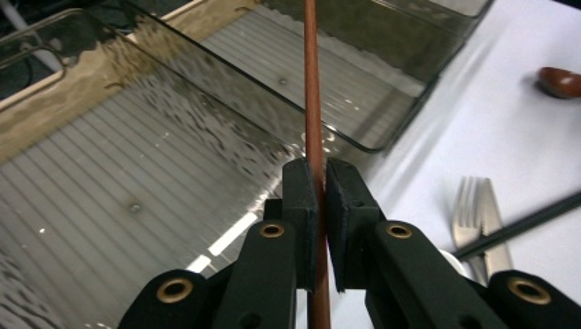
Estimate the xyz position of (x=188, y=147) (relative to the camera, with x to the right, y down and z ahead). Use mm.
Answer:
(-88, -15, 255)

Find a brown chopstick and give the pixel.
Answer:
[313,89]

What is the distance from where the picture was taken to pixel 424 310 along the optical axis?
0.163 feet

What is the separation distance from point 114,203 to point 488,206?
29.4 centimetres

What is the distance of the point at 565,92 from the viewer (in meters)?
0.312

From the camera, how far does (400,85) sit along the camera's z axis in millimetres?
314

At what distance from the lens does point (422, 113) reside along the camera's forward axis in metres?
0.296

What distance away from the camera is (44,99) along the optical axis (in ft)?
0.816

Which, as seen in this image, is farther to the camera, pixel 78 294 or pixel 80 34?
pixel 80 34

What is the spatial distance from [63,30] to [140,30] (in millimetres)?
55

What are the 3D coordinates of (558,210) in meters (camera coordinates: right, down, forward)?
(0.218, 0.037, 0.241)

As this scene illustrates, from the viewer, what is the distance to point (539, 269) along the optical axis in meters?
0.221

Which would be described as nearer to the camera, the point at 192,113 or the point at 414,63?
the point at 192,113

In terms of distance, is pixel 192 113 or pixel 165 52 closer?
pixel 192 113

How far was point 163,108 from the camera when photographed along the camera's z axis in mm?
263

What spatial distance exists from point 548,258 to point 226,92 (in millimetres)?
278

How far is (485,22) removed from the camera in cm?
38.7

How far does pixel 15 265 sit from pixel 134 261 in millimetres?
75
